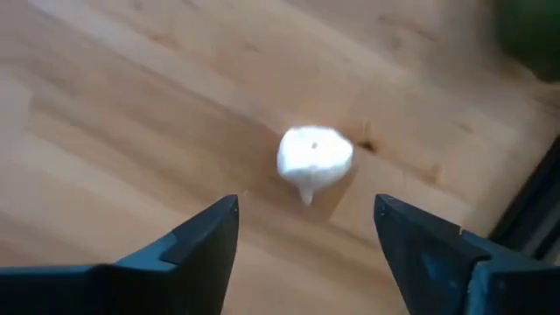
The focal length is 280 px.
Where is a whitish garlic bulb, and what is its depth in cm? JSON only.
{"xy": [316, 151], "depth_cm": 12.7}
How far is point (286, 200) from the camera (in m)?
0.158
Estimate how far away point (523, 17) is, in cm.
11.7
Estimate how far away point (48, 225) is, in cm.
16.0
